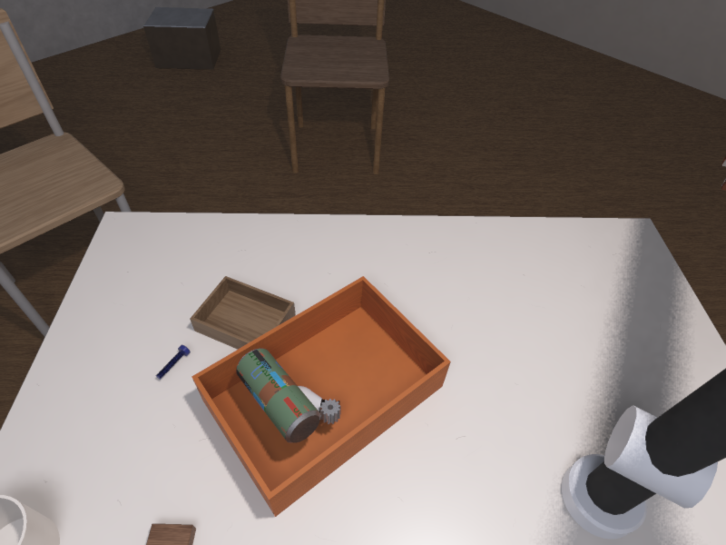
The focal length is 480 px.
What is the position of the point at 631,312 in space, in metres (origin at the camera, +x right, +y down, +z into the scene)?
(0.473, 0.071, 0.852)

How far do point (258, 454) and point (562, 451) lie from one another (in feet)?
1.401

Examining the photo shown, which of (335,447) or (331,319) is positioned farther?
(331,319)

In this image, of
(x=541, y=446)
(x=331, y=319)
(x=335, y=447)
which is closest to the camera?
(x=335, y=447)

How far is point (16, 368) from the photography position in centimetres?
156.6

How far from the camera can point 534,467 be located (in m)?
0.670

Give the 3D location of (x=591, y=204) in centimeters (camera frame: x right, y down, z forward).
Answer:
(103.9, -30.8, 220.1)

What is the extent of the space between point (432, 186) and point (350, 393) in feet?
5.439

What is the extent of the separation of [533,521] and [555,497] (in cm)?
4.8

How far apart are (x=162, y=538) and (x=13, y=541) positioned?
184mm

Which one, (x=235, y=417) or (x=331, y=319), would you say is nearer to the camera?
(x=235, y=417)

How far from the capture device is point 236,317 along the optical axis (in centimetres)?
81.2

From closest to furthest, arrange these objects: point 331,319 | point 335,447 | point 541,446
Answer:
point 335,447, point 541,446, point 331,319

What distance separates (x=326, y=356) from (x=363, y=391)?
0.273 feet

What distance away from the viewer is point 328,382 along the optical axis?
0.739 meters

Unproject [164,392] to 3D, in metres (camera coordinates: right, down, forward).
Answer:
(-0.296, 0.180, 0.722)

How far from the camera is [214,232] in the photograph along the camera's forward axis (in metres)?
0.943

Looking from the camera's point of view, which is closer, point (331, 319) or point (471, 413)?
point (471, 413)

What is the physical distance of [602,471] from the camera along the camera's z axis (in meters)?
0.585

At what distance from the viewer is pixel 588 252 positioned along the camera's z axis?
945mm

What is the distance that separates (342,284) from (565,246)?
0.451 meters

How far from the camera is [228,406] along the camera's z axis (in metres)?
0.709

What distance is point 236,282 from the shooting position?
32.29 inches
